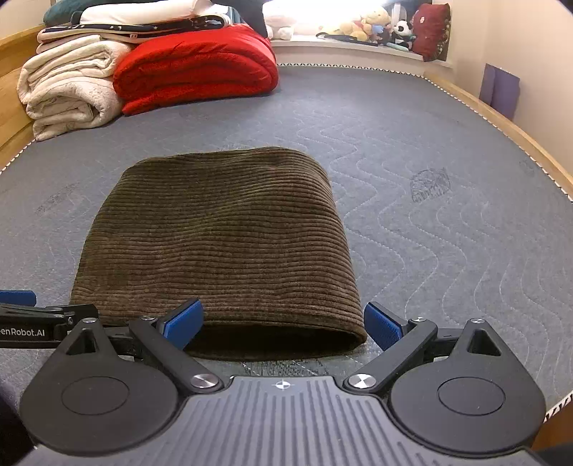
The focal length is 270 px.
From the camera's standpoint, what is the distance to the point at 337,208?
1.352 feet

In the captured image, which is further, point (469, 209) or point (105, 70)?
point (105, 70)

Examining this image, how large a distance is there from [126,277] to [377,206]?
1.247 feet

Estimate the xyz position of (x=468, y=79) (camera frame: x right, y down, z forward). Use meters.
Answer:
(1.133, -1.011, 1.135)

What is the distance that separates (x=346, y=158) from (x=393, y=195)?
0.143 meters

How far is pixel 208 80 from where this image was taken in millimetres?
771

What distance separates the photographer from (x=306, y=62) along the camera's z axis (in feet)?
3.957

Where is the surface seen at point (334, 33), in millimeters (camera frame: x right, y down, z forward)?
(298, -1282, 1254)

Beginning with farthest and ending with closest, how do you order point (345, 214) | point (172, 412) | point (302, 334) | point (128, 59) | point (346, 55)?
point (346, 55) → point (128, 59) → point (345, 214) → point (302, 334) → point (172, 412)

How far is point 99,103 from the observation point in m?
0.730

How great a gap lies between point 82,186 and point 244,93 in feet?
1.982

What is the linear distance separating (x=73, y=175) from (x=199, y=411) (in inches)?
31.75

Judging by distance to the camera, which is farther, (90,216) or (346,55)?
(346,55)

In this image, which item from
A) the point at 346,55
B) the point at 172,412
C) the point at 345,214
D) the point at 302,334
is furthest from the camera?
the point at 346,55

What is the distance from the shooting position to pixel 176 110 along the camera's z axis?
79.0 cm

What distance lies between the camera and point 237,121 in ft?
2.229

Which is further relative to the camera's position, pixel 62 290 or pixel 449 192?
pixel 449 192

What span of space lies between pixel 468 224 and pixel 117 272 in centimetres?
54.1

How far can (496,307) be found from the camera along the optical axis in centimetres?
27.6

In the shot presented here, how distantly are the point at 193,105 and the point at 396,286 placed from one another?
0.861 m

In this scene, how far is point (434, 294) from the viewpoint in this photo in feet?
0.983

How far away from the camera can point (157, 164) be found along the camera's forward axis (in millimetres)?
384

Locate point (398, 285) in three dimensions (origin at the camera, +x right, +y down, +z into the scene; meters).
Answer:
(0.141, 0.055, 0.313)
